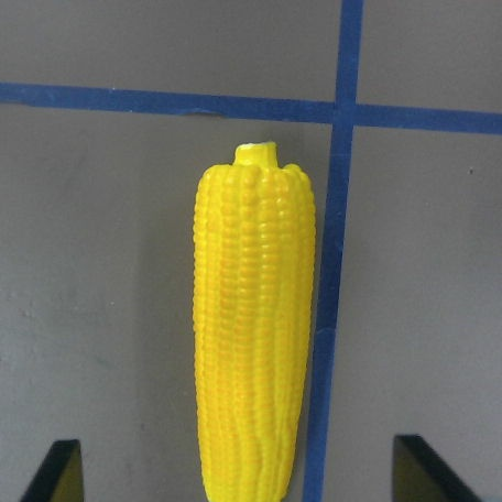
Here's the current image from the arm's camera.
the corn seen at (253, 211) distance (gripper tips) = 0.085 meters
